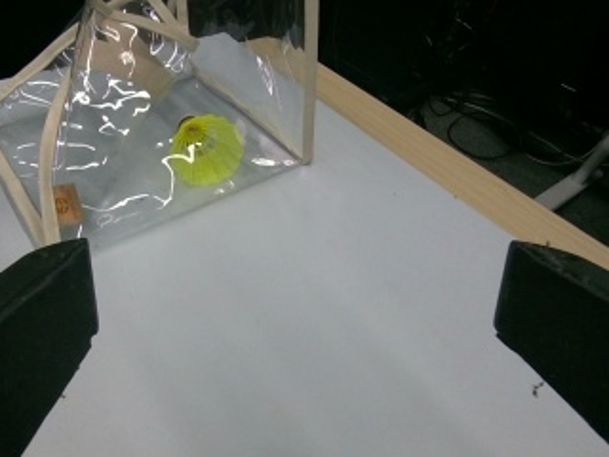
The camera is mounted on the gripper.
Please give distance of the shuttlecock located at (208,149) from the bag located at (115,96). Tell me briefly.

Roughly 9.1 cm in a straight line.

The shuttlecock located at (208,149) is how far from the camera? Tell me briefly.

Somewhere near 38.1 cm.

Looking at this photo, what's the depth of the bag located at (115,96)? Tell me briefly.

Estimated at 34.9 cm.

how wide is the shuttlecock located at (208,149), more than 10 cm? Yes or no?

no

